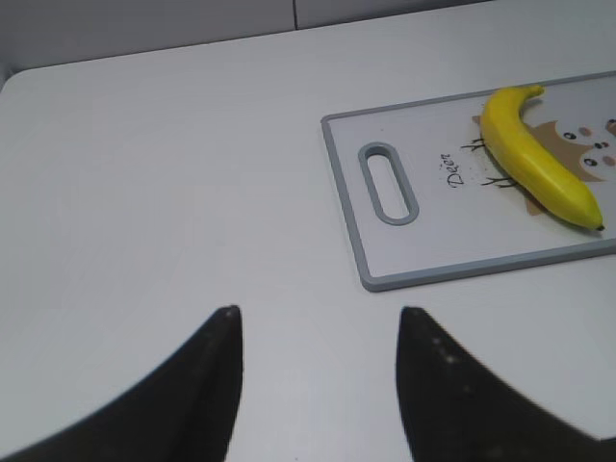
Give the 3D distance separating the slot handle located at (388,183) and the point at (444,157). Roughly is fine.

~6cm

Compute the depth of the board located at (386,279) in camera coordinates. Roughly is fine.

~38cm

I'd like the distance from the camera to the slot handle located at (388,183). Roughly is fine.

~46cm

I'm wondering how far the board located at (386,279) is from the point at (593,241). Roughly is fine.

~18cm

Which is nearer to us in this shot, the point at (593,241) or the point at (498,30)?

The point at (593,241)

Find the depth of the point at (64,51). Roughly is fine.

~64cm

Report the depth value at the point at (444,157). Roughly is fine.

~47cm

